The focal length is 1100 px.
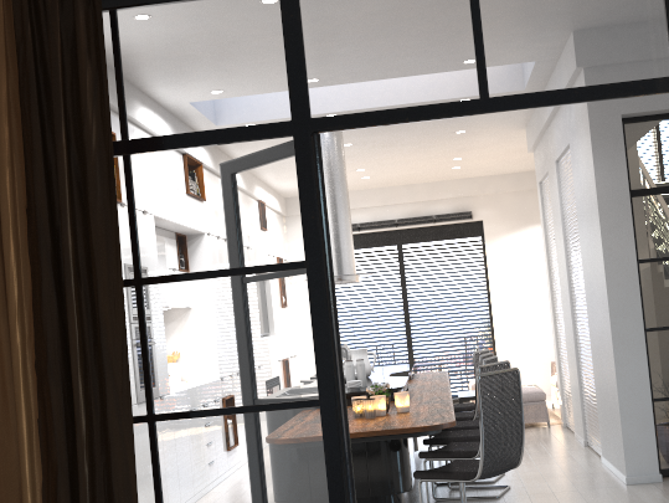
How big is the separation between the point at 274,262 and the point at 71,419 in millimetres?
925

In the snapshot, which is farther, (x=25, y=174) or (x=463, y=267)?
(x=463, y=267)

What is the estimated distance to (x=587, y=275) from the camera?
355 inches

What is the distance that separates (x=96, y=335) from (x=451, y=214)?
42.3ft

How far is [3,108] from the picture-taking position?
154 inches

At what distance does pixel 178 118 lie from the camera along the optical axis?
4.16 meters

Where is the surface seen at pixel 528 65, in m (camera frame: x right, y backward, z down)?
(0.71, -4.05, -0.68)

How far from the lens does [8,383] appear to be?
12.6 feet

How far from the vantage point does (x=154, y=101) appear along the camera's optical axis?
4.17m

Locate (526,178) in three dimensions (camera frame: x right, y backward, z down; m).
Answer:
(2.86, -16.44, -1.09)

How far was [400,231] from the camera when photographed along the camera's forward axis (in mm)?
16749

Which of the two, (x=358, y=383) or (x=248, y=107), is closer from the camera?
(x=248, y=107)

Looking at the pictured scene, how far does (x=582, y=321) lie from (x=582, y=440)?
131 centimetres

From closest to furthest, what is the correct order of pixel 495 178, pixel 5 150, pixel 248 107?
1. pixel 5 150
2. pixel 248 107
3. pixel 495 178

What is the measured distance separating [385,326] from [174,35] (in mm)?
12987

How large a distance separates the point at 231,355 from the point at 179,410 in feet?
0.93

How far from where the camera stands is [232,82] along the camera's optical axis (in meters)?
4.15

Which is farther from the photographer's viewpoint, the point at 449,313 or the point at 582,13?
the point at 449,313

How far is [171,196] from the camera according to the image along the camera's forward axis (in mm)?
4145

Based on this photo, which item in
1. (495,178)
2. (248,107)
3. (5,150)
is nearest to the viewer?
(5,150)

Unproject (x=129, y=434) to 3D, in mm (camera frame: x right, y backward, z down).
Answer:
(-690, -3689, 615)

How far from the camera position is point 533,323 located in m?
16.4

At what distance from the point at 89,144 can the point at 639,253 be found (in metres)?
5.45
